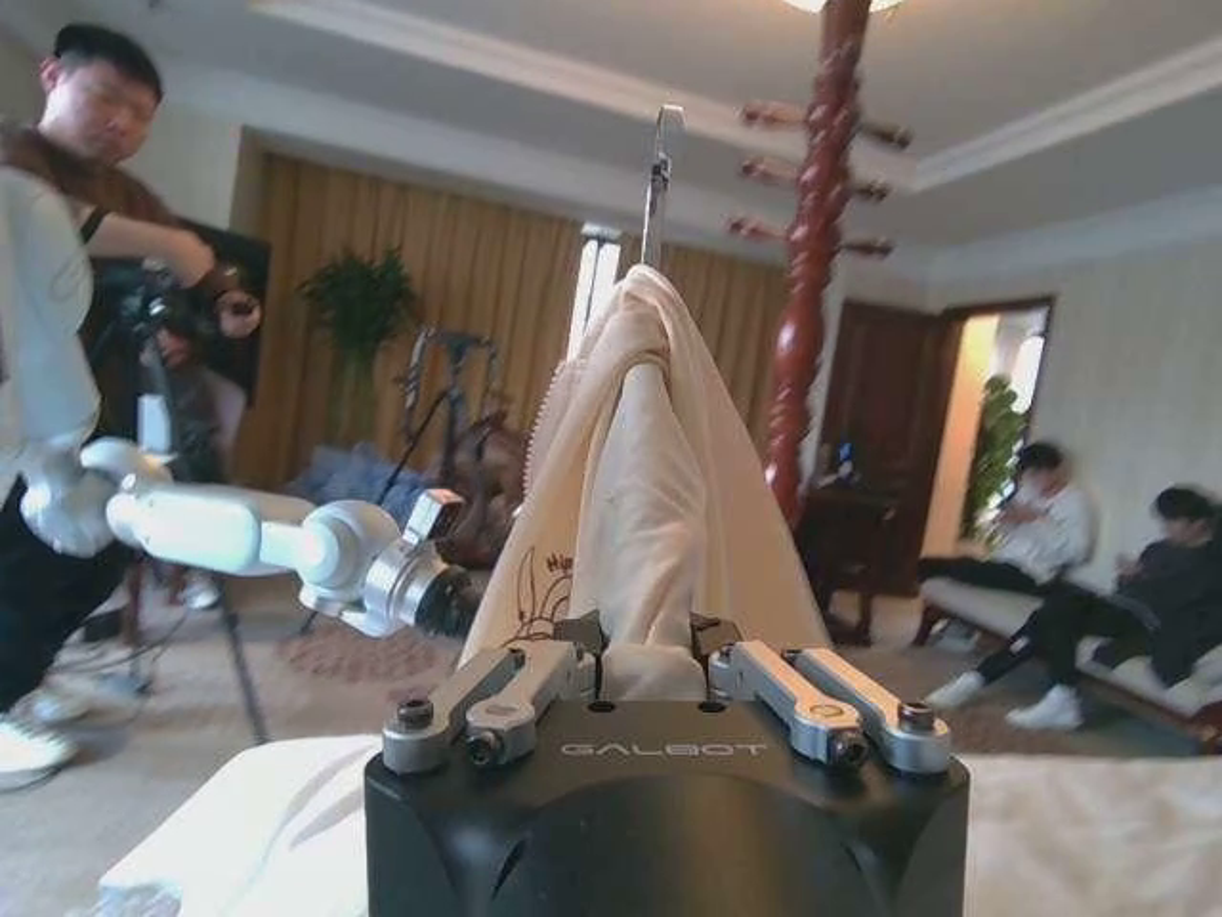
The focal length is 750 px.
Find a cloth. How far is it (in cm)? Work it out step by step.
Pixel: (1045, 545)
Endpoints: (1031, 575), (1067, 486)
Size in pixels = sqrt((1067 - 1031)^2 + (575 - 486)^2) = 96 px
True size: about 51.5 cm
Depth = focal length * true size / size in pixels = 750 * 51.5 / 96 = 402.3 cm
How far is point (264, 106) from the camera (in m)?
4.104
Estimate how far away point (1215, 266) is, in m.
3.514
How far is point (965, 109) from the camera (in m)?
3.359
